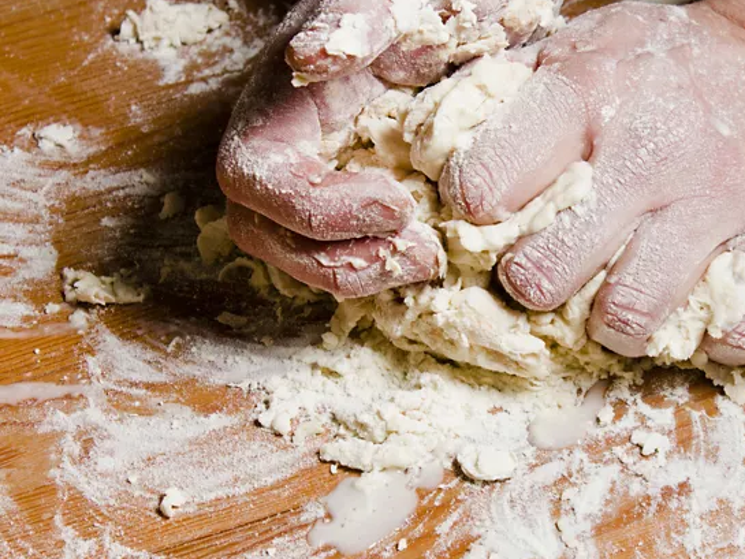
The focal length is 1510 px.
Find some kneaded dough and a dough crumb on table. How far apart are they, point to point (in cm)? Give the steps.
Kneaded dough: pixel (470, 246), depth ~ 40.3 cm
Dough crumb on table: pixel (99, 289), depth ~ 44.0 cm
Difference in the image plane ~ 11.1 cm
Depth difference = 44.0 - 40.3 = 3.7 cm
Total distance = sqrt(difference in the image plane**2 + depth difference**2) = sqrt(11.1**2 + 3.7**2) = 11.7 cm
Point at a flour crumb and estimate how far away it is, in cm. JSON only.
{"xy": [170, 23], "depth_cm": 49.9}
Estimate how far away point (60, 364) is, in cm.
43.1
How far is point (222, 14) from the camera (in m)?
0.504
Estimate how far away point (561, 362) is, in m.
0.427
